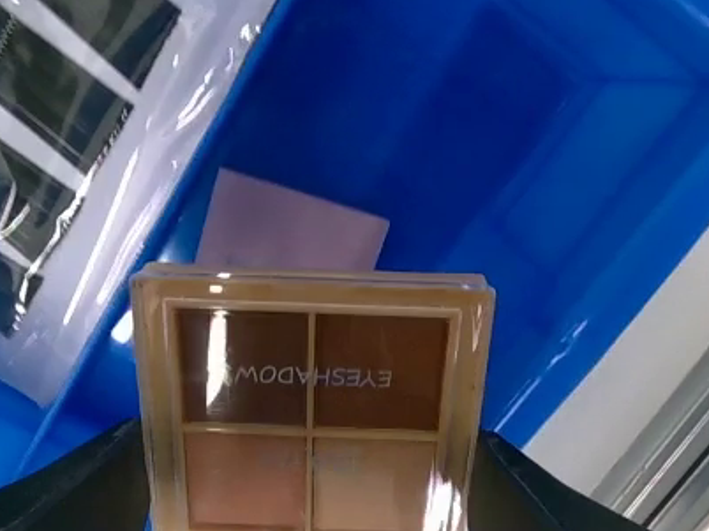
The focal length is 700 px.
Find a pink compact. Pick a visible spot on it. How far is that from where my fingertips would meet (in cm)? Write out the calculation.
Where the fingertips would meet: at (305, 442), depth: about 14.9 cm
Pink compact: at (295, 223), depth: about 19.6 cm
Forward = object depth - fingertip depth = 19.6 - 14.9 = 4.7 cm
Right of the fingertips: about -0.5 cm
Down from the fingertips: about -5.6 cm
Distance = sqrt(forward^2 + right^2 + down^2) = sqrt(4.7^2 + (-0.5)^2 + (-5.6)^2) = 7.3 cm
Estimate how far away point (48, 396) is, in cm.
21.7
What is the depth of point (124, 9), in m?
0.179
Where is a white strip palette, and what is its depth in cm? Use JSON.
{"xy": [18, 147], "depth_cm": 19.1}
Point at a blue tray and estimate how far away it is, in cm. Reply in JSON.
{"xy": [616, 166], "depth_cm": 15.6}
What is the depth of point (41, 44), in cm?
18.1
